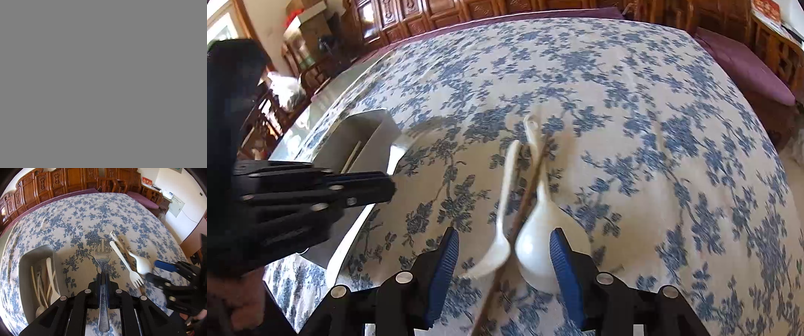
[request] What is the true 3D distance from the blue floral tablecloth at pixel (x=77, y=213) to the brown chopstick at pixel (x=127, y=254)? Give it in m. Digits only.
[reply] 0.275
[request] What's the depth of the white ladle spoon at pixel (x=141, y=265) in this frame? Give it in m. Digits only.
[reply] 0.187
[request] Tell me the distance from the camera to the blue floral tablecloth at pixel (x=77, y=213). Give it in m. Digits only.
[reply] 0.307
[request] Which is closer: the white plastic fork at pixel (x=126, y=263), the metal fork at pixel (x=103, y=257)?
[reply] metal fork
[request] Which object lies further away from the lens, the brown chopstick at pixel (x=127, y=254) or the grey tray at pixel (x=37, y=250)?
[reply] brown chopstick
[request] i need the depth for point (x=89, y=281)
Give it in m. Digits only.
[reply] 0.178
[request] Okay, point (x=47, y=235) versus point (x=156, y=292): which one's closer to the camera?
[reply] point (x=156, y=292)
